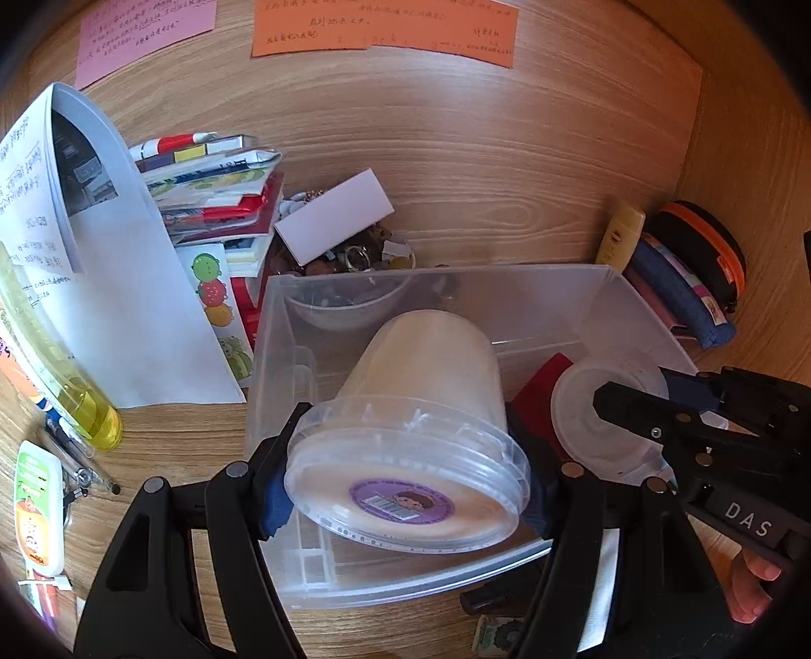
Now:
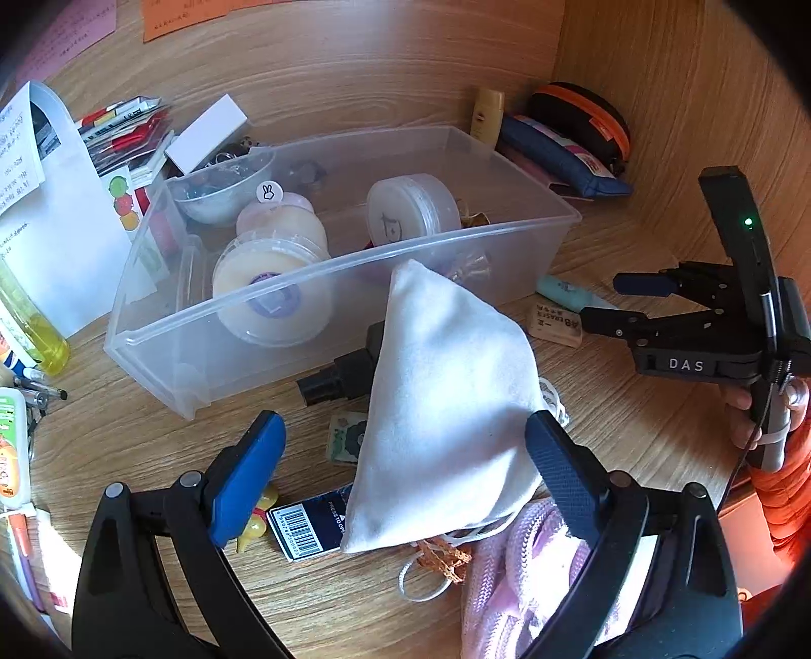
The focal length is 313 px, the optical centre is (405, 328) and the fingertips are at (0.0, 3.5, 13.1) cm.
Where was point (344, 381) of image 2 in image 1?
[511, 597]
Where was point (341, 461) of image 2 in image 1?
[487, 655]
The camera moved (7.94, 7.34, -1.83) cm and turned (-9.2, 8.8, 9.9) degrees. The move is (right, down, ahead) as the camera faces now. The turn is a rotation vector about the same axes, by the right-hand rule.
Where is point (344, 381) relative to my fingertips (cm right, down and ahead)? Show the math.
In image 1: (511, 597)
Lens distortion: too large to triangulate
Depth: about 14.2 cm
Right of the camera: about -2.9 cm
Down from the camera: about 2.5 cm
Offset = (right, down, depth) - fingertips = (-2.9, 2.5, 14.2) - (0.0, 3.5, 13.1) = (-2.9, -1.0, 1.1) cm
Between the fingers? maybe
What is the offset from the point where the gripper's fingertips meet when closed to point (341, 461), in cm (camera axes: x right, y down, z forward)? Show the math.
In image 1: (487, 655)
Lens distortion: too large to triangulate
Depth: about 13.3 cm
Right of the camera: about -3.0 cm
Down from the camera: about 6.2 cm
Offset = (right, down, depth) - fingertips = (-3.0, 6.2, 13.3) - (0.0, 3.5, 13.1) = (-3.0, 2.7, 0.2) cm
Between the fingers? no
